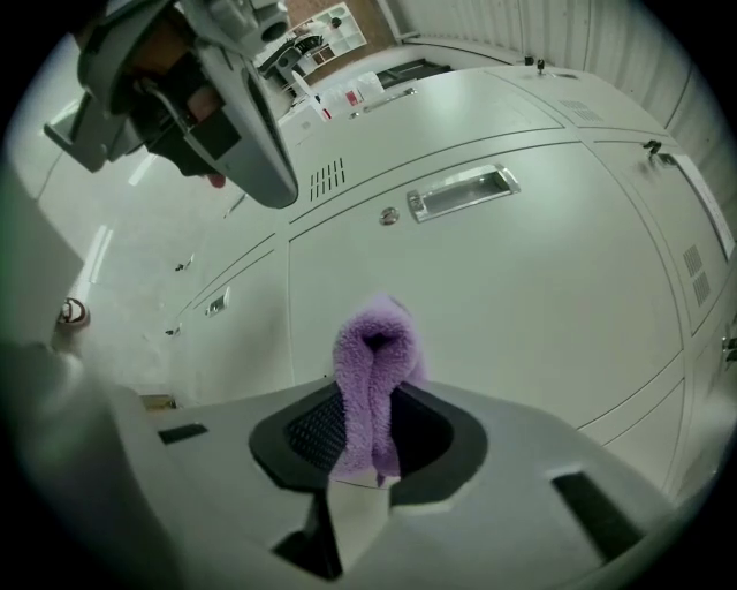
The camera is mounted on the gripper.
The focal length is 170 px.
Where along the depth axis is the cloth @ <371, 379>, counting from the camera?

9 cm.

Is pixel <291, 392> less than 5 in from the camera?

Yes.

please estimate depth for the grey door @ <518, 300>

Around 11 cm.

